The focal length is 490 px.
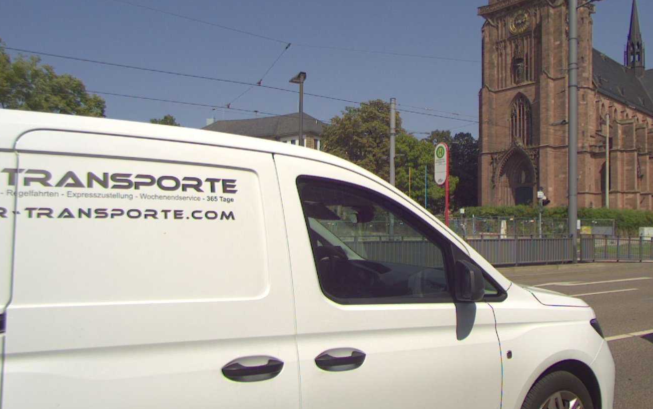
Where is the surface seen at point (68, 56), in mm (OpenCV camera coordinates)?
(-861, -472, 1682)

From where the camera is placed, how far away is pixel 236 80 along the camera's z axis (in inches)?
76.3

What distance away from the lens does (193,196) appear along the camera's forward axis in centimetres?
180

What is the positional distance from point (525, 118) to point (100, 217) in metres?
75.3

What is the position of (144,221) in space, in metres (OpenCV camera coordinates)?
(-0.62, 0.06, 1.69)

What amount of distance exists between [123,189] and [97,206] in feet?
0.45

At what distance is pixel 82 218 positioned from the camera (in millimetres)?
1675

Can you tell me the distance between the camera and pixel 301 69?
213 centimetres

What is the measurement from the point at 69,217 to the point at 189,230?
369mm

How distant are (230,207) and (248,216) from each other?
0.27 feet

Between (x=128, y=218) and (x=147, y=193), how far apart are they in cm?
11

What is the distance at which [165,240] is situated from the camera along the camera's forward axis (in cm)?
167

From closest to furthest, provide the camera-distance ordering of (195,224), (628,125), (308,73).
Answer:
(195,224) → (308,73) → (628,125)

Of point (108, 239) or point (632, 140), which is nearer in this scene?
point (108, 239)

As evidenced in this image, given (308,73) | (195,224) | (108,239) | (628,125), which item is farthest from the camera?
(628,125)

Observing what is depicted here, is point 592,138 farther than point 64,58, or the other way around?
point 592,138

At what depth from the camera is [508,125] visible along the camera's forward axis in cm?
7241

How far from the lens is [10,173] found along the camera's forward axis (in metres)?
1.59

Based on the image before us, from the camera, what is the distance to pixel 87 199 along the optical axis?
1.63m

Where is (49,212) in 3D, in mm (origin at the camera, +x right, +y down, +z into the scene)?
(-854, 25, 1548)

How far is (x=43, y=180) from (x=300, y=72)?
3.52 feet

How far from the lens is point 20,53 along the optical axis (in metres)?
1.56
